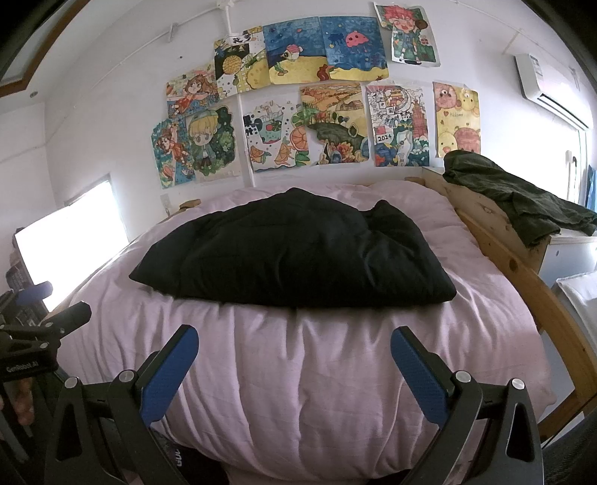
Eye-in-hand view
At what distance from the camera does the point at (351,225) appear? Answer in millimetres. -> 291 mm
Of the point at (197,81) and the point at (258,349), which lies nearer to the camera? -> The point at (258,349)
Is the point at (412,433) or is the point at (268,373) the farther one from the camera? -> The point at (268,373)
